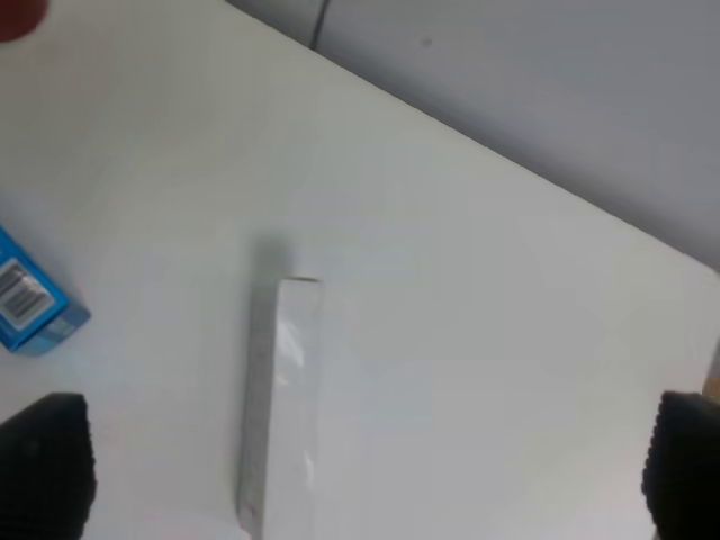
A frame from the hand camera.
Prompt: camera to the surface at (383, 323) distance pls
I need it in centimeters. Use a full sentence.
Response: In camera coordinates, the surface at (383, 323) has a depth of 48.7 cm.

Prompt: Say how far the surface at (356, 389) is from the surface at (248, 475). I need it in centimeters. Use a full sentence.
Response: A straight line from the surface at (356, 389) to the surface at (248, 475) would be 9.7 cm long.

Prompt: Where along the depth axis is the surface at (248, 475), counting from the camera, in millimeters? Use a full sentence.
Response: The camera is separated from the surface at (248, 475) by 417 mm.

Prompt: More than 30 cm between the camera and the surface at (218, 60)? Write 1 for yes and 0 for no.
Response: 1

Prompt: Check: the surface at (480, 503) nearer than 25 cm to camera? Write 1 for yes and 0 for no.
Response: 0

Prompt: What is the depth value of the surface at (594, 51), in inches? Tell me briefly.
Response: The surface at (594, 51) sits 15.3 in from the camera.

